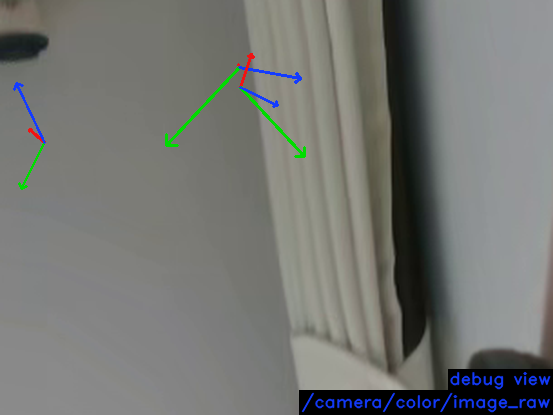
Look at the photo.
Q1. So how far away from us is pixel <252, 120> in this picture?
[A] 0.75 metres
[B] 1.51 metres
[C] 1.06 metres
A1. B

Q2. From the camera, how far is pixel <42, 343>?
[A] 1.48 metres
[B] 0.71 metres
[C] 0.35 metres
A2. A

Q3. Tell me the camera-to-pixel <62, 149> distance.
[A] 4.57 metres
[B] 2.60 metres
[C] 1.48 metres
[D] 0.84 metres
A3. C

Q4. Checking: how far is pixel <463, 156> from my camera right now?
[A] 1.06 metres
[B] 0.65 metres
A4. A

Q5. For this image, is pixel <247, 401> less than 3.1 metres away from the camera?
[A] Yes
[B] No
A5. A

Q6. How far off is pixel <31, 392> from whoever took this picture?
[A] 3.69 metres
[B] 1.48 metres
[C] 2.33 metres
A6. B

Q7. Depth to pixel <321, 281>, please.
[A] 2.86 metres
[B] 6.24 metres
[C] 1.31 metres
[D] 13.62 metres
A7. C

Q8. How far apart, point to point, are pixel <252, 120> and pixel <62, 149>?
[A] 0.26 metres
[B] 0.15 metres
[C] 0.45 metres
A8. A

